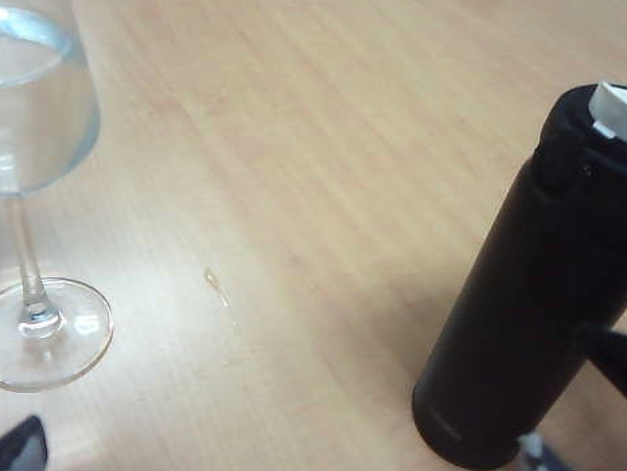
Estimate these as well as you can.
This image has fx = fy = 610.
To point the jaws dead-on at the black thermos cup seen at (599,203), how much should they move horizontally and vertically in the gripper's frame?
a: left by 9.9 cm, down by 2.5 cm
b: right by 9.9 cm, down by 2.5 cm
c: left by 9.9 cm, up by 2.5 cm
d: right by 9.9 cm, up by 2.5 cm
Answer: b
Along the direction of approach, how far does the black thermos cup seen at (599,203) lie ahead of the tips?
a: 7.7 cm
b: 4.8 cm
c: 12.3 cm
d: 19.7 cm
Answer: c
